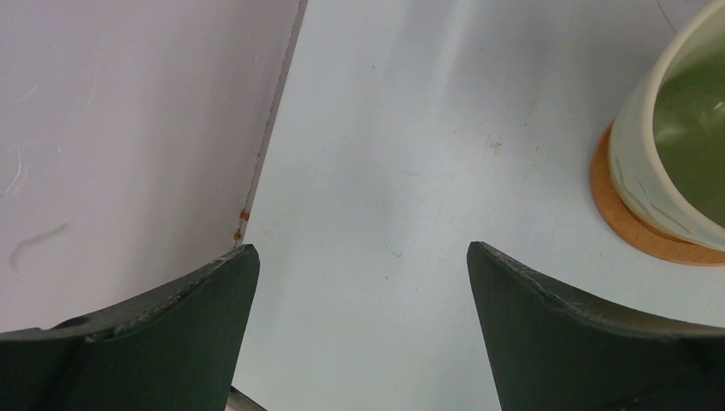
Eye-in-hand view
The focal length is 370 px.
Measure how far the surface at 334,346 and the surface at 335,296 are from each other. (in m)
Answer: 0.035 m
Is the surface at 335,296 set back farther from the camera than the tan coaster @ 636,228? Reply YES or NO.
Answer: YES
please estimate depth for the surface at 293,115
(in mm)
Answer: 285 mm
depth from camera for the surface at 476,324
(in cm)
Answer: 22.1 cm
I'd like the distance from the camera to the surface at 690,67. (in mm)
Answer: 161 mm
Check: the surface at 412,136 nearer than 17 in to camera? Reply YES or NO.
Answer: YES
